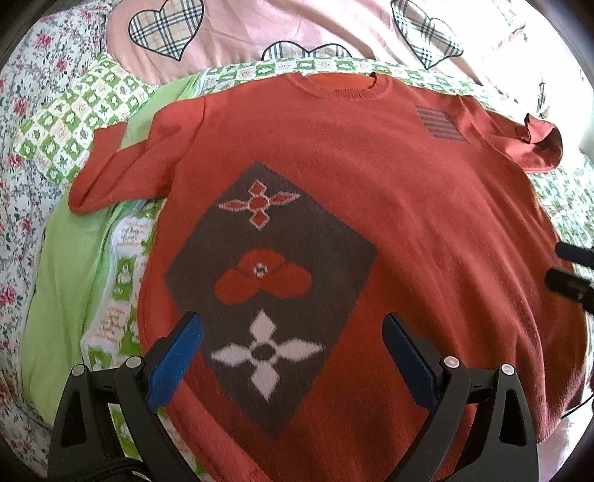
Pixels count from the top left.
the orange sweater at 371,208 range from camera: 19.5 centimetres.
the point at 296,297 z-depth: 15.7 centimetres.
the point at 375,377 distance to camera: 12.2 centimetres.
